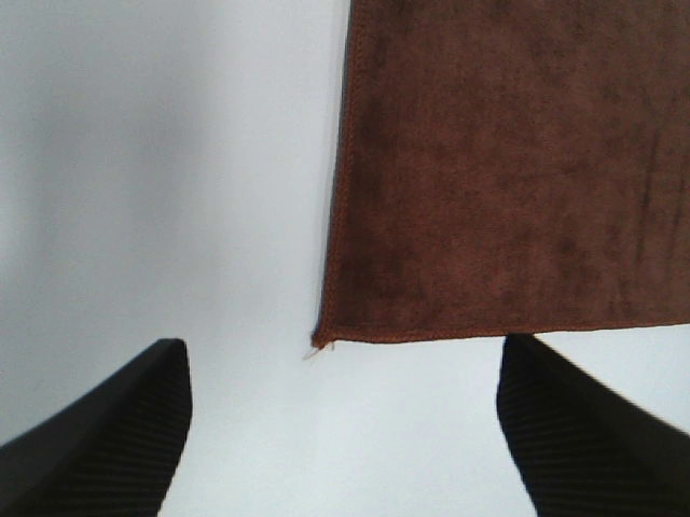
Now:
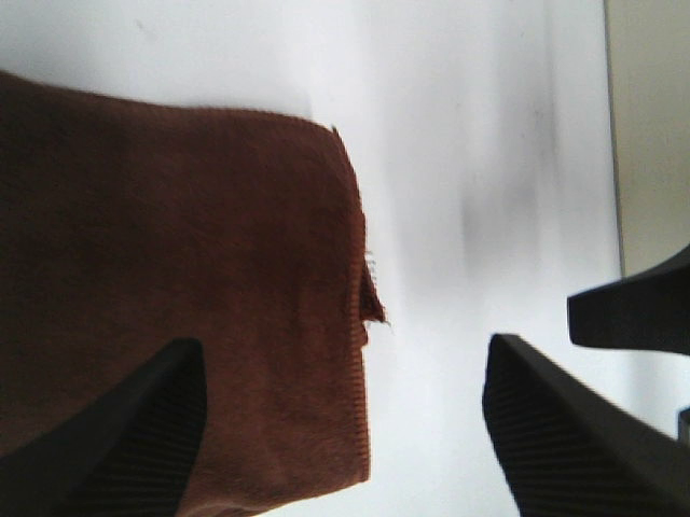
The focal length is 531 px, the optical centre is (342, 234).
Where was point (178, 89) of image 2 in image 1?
out of view
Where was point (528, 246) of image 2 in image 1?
out of view
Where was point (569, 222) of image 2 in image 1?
out of view
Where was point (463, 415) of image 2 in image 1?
out of view
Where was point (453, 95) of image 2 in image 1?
out of view
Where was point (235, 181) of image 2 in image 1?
out of view
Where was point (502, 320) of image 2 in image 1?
out of view
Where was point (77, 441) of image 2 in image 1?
on the gripper
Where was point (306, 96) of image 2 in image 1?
out of view
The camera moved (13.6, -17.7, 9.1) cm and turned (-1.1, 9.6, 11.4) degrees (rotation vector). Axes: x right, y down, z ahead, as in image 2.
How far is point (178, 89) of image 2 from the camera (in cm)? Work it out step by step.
In image 1: out of view, so can't triangulate
Depth: about 19.4 cm
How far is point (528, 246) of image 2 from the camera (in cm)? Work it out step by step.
In image 1: out of view, so can't triangulate
Depth: about 34.0 cm
